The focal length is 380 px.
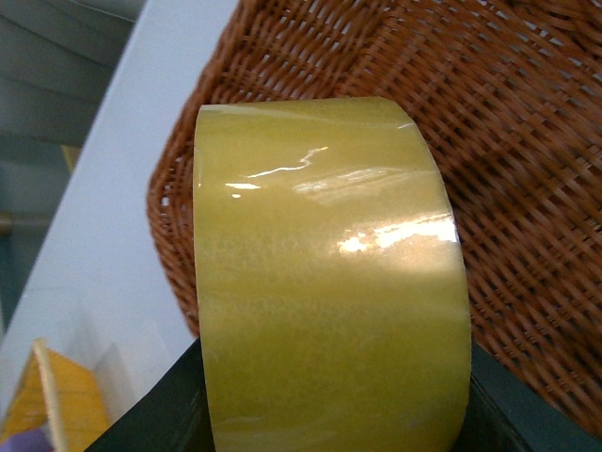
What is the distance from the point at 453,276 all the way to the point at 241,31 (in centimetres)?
16.3

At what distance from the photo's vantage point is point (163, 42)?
0.37 meters

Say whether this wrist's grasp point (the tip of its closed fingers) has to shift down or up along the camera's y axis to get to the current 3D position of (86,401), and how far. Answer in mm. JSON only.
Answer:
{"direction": "down", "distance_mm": 154}

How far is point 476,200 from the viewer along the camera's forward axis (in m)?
0.16

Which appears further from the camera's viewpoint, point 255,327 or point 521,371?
point 521,371

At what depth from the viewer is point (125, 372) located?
375 mm

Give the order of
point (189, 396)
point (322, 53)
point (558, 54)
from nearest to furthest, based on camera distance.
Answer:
point (189, 396) → point (558, 54) → point (322, 53)

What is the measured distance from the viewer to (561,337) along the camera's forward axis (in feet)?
0.46

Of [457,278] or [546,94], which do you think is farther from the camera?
[546,94]

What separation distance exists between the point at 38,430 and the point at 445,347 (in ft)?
1.85

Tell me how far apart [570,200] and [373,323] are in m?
0.12

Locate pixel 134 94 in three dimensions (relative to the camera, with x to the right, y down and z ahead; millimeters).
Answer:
(-180, -146, 400)

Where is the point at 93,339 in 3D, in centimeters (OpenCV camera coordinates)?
(-23.8, 12.5, 42.5)

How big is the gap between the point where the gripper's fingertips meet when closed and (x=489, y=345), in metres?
0.10

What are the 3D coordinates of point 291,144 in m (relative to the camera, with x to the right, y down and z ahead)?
(-0.002, -0.018, 0.077)

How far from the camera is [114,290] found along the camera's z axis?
40.2cm

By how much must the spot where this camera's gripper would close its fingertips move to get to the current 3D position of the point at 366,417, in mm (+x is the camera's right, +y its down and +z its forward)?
(4, 12, -31)

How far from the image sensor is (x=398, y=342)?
0.07 metres

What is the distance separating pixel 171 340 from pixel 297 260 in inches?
11.69

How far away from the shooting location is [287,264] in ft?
0.22

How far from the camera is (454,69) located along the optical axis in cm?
17.0

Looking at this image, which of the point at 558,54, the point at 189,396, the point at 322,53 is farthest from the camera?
the point at 322,53

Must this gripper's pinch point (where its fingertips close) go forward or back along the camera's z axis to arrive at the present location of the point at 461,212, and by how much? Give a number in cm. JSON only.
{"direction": "forward", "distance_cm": 6.5}

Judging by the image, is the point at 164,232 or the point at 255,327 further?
the point at 164,232

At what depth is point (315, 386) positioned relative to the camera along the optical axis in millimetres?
67
